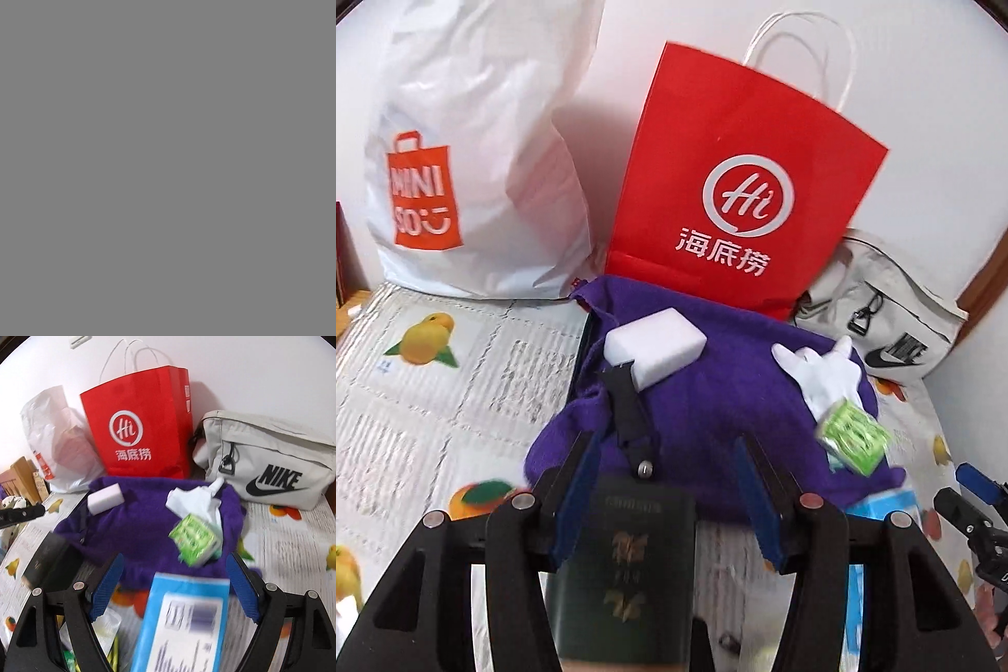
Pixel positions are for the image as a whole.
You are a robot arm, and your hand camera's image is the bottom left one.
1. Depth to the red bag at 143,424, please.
About 29.0 centimeters from the camera.
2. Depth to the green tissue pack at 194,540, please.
About 21.4 centimeters from the camera.
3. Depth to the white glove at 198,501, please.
About 26.1 centimeters from the camera.
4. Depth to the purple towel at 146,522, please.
About 31.0 centimeters from the camera.
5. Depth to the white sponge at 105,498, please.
About 32.7 centimeters from the camera.
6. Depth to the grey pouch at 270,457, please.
About 24.1 centimeters from the camera.
